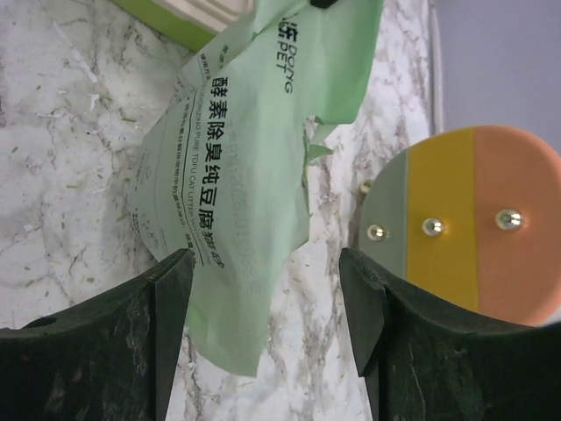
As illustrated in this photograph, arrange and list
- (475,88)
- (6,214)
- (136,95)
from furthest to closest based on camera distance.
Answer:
(475,88) → (136,95) → (6,214)

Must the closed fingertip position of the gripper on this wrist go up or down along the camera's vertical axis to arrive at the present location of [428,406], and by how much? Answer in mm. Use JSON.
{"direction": "down", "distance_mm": 21}

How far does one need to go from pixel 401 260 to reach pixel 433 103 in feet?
1.330

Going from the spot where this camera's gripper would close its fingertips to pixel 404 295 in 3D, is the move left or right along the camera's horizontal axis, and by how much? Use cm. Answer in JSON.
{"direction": "right", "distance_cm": 4.0}

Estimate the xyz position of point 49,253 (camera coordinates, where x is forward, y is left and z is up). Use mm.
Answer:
(290, 198, -36)

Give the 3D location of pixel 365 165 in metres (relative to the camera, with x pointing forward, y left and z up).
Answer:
(0.525, -0.127, 0.071)

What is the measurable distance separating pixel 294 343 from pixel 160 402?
32.4cm

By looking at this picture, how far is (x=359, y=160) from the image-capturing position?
519 mm

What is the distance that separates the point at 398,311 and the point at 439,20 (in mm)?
823

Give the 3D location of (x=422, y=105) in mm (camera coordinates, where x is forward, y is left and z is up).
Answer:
(637, -261, 197)

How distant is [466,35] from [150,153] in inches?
26.83

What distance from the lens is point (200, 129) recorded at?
0.685ft

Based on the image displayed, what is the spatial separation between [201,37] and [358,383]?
45.6cm

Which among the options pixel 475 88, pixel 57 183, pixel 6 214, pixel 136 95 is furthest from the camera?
pixel 475 88

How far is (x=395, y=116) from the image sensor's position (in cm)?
58.4

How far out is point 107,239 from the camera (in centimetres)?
31.6

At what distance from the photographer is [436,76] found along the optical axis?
678 millimetres

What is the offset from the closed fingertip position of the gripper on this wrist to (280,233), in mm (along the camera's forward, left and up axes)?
(51, -6, 6)

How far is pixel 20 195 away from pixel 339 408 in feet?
1.375

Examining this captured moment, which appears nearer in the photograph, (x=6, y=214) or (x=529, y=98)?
(x=6, y=214)

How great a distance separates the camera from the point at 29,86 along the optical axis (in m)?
0.299

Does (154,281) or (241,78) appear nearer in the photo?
(154,281)

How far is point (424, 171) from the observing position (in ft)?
1.310

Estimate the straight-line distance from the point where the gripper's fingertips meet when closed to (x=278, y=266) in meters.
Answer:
0.058

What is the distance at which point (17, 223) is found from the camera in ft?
0.921

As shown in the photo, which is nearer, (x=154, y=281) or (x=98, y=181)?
(x=154, y=281)

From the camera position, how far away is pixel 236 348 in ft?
0.693
